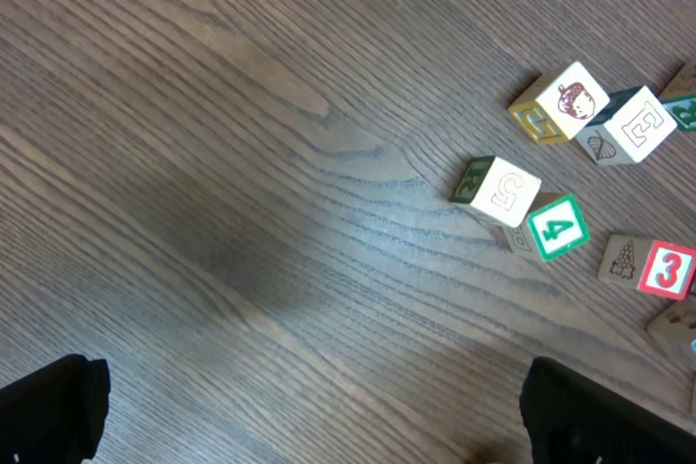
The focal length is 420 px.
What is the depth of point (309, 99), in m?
0.245
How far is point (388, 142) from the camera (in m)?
0.250
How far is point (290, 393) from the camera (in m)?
0.263
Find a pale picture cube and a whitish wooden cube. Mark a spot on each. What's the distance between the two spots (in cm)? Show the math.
Pale picture cube: at (565, 97), depth ≈ 22.2 cm
Whitish wooden cube: at (634, 124), depth ≈ 22.5 cm
Difference across the image ≈ 4.2 cm
Depth difference = 22.5 - 22.2 = 0.3 cm
Straight-line distance = √(difference across the image² + depth difference²) = √(4.2² + 0.3²) = 4.2 cm
